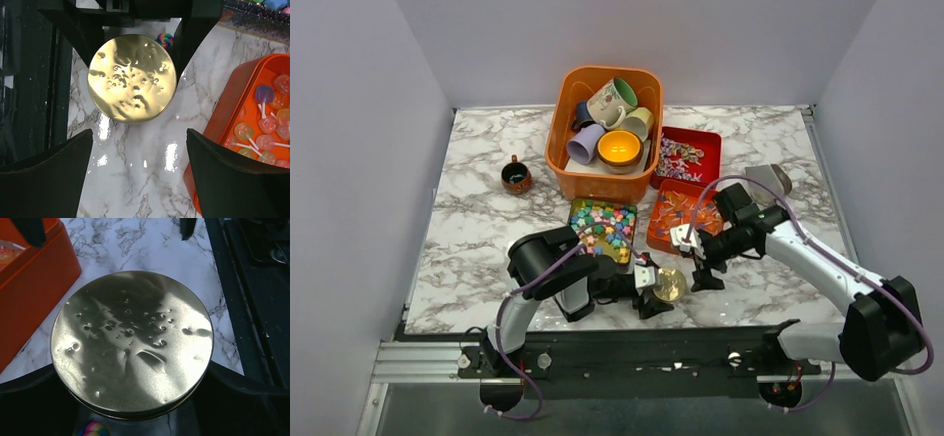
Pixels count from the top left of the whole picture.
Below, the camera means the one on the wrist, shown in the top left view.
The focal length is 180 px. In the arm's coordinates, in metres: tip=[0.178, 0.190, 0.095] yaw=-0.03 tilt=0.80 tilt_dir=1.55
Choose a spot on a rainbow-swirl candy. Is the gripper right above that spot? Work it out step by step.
Rainbow-swirl candy: at (165, 40)
Where the gripper would land: (142, 120)
Error right in the image ≈ 0.030 m
Error up in the image ≈ 0.100 m
Image right, in the arm's axes = (cos(yaw), sin(yaw)) = (cos(-0.03), sin(-0.03)) = (1.000, -0.030)
Image up, in the arm's axes = (-sin(yaw), cos(yaw)) = (0.030, 1.000)
Move = error right × image right + error up × image up = 0.030 × (1.000, -0.030) + 0.100 × (0.030, 1.000) = (0.033, 0.099) m
New position = tip + move = (0.178, 0.190) + (0.033, 0.099) = (0.211, 0.289) m
Distance to move = √(0.033² + 0.099²) = 0.104 m
Lined up (within 0.02 m)? 0.104 ≥ 0.02, so no
